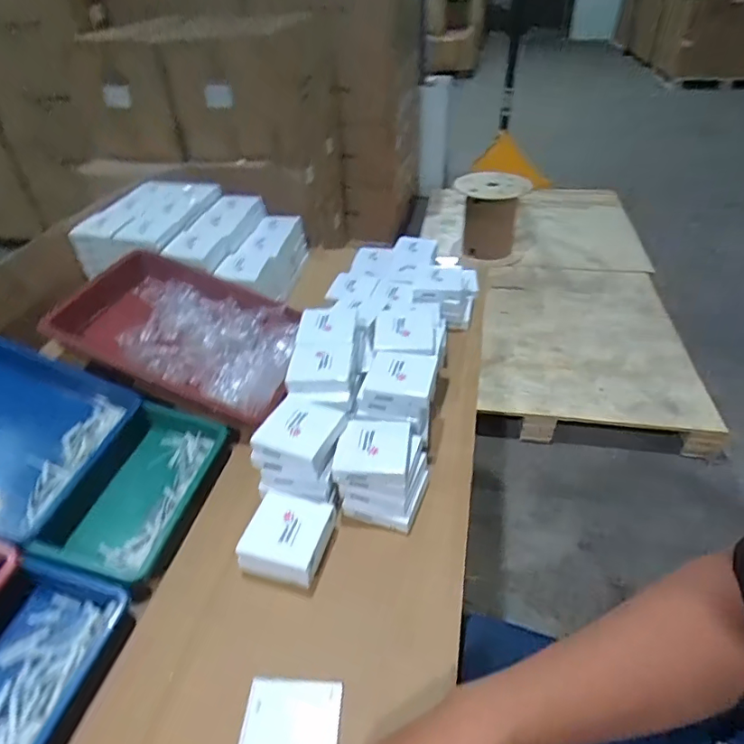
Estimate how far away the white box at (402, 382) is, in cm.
69.2
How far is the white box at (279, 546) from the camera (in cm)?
58.9
